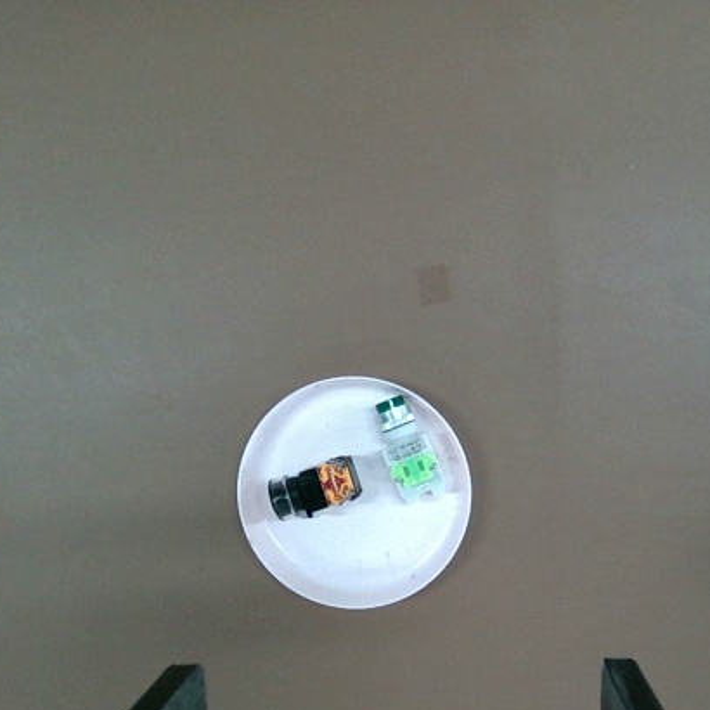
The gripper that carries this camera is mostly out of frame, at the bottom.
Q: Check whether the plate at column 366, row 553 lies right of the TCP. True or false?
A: False
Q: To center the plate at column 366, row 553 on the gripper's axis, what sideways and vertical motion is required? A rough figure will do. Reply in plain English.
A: In the gripper's frame, pointing the fingers straight at the plate at column 366, row 553 calls for a shift of 6 centimetres to the left and 8 centimetres down.
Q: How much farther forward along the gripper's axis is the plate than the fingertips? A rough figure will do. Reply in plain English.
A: To be level with the plate, the gripper must still advance 38 centimetres.
